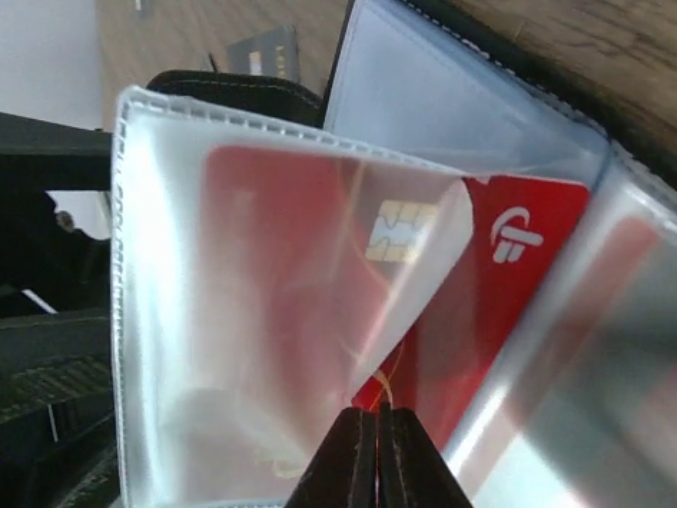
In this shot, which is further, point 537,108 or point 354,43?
point 354,43

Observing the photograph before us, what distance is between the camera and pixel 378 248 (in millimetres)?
77

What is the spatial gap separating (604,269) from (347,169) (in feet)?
0.138

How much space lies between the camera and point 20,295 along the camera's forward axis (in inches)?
5.89

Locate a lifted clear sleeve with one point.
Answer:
[242,322]

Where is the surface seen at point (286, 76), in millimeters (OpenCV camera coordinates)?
(-16, -55, 172)

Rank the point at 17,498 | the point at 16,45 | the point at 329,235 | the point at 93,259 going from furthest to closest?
the point at 16,45 > the point at 93,259 > the point at 17,498 > the point at 329,235

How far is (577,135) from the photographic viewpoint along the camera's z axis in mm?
80

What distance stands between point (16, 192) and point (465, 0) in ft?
0.352

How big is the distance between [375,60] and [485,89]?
3.4cm

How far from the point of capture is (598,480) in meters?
0.091

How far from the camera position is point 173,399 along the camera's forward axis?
0.291 feet

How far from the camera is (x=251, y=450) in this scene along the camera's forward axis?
9.6cm

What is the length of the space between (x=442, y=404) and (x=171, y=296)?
52 mm

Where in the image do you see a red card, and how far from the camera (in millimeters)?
(521, 252), 82 millimeters

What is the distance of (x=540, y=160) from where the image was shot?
85mm

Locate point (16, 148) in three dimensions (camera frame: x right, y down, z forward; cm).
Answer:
(-6.7, -2.2, 11.9)

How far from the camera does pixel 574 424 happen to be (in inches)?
3.61

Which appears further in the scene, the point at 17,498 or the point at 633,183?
the point at 17,498
